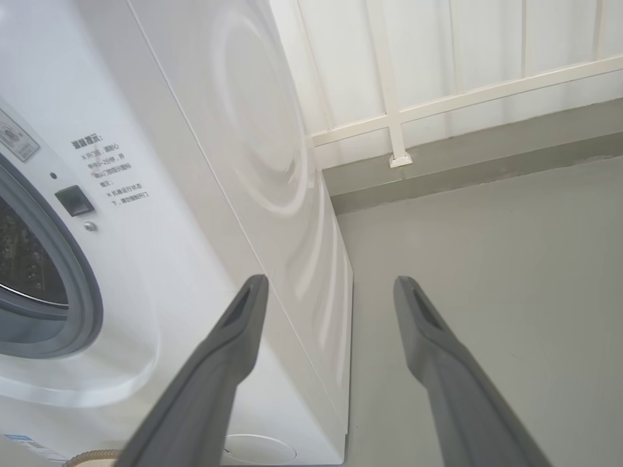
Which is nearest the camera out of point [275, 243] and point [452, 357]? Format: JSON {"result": "point [452, 357]"}
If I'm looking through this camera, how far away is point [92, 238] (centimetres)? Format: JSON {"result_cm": 26.7}
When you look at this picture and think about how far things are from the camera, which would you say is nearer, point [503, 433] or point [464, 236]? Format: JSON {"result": "point [503, 433]"}
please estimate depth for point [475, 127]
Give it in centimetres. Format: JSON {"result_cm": 114.3}
